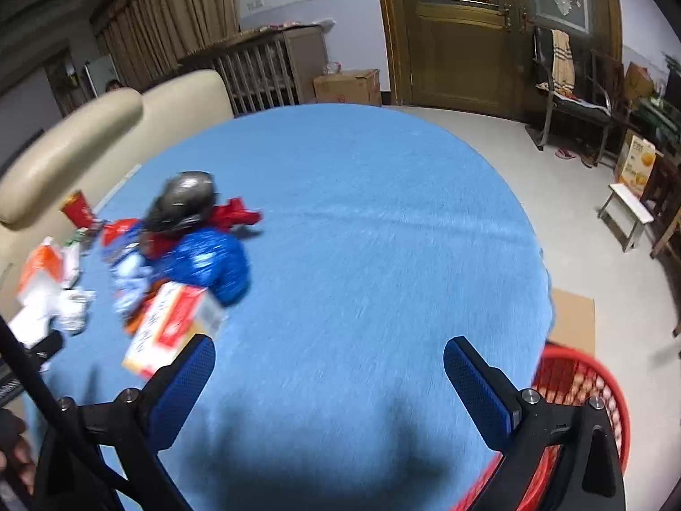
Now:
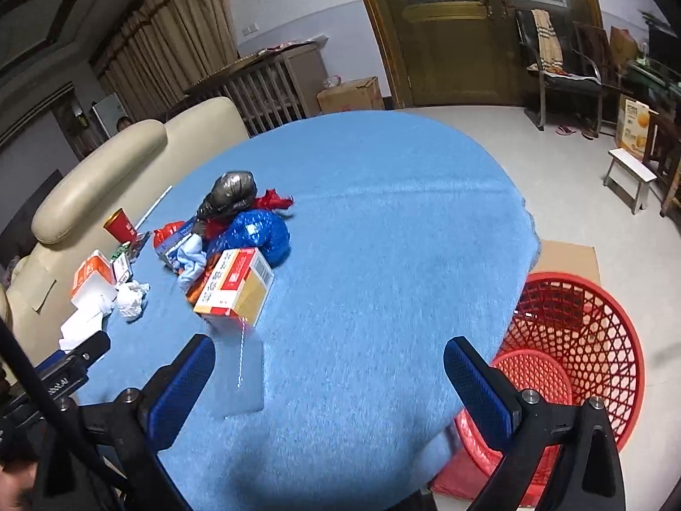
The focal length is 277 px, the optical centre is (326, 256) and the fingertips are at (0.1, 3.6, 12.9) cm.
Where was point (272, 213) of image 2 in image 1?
[232, 235]
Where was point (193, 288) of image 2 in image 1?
[131, 320]
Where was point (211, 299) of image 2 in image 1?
[143, 354]
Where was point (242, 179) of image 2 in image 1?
[198, 184]
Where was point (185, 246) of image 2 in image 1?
[121, 268]
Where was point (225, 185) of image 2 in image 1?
[177, 190]
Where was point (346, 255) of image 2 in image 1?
[321, 305]
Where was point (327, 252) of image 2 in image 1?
[297, 293]
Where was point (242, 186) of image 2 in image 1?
[197, 195]
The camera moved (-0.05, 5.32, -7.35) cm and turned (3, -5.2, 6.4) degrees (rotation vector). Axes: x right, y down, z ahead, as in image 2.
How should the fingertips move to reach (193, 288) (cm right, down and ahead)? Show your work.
Match in image 1: (131, 320)
Lens distortion: too large to triangulate
Depth by eye ≈ 31.2 cm
Right of the camera ≈ -16.5 cm
Down from the camera ≈ 4.0 cm
From the fingertips = (right, down, depth) - fingertips = (-16.5, 4.0, 31.2) - (0.1, 3.6, 12.9) = (-16.6, 0.4, 18.3) cm
Would the fingertips close on that exact spot? no
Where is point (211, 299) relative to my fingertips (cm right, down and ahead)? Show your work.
Match in image 1: (143, 354)
Lens distortion: too large to triangulate
Depth by eye ≈ 24.6 cm
Right of the camera ≈ -11.0 cm
Down from the camera ≈ 4.1 cm
From the fingertips = (right, down, depth) - fingertips = (-11.0, 4.1, 24.6) - (0.1, 3.6, 12.9) = (-11.1, 0.5, 11.7) cm
Would the fingertips close on that exact spot? no
